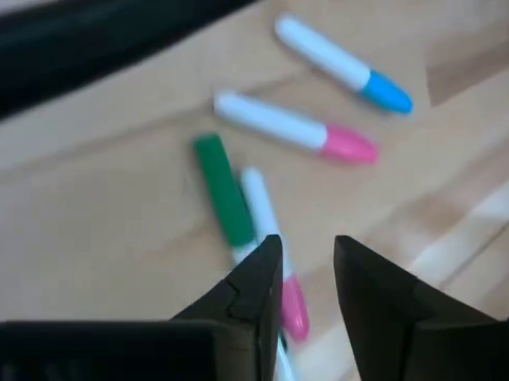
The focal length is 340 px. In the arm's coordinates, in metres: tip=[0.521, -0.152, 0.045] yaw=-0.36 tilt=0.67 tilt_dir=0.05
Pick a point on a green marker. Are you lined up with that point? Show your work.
Green marker: pixel (223, 193)
Spot straight below the gripper: (249, 232)
Offset right in the image: about -0.011 m
Offset up in the image: about 0.016 m
Image right, in the arm's axes = (cos(yaw), sin(yaw)) = (cos(-0.36), sin(-0.36)) = (0.936, -0.352)
Image up, in the arm's axes = (-sin(yaw), cos(yaw)) = (0.352, 0.936)
Move = offset right * image right + offset up * image up = -0.011 * (0.936, -0.352) + 0.016 * (0.352, 0.936) = (-0.005, 0.019) m
New position = tip + move = (0.521, -0.152) + (-0.005, 0.019) = (0.516, -0.133) m
Distance to move = sqrt((-0.005)^2 + 0.019^2) = 0.01965 m
Lined up (within 0.02 m)? 0.01965 < 0.02, so yes
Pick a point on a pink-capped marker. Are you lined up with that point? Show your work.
Pink-capped marker: pixel (291, 303)
Spot straight below the gripper: (249, 232)
Offset right in the image: about 0.022 m
Offset up in the image: about -0.036 m
Image right, in the arm's axes = (cos(yaw), sin(yaw)) = (cos(-0.36), sin(-0.36)) = (0.936, -0.352)
Image up, in the arm's axes = (-sin(yaw), cos(yaw)) = (0.352, 0.936)
Move = offset right * image right + offset up * image up = 0.022 * (0.936, -0.352) + (-0.036) * (0.352, 0.936) = (0.008, -0.041) m
New position = tip + move = (0.521, -0.152) + (0.008, -0.041) = (0.529, -0.193) m
Distance to move = sqrt(0.008^2 + (-0.041)^2) = 0.042 m
Lined up (within 0.02 m)? 0.042 >= 0.02, so no
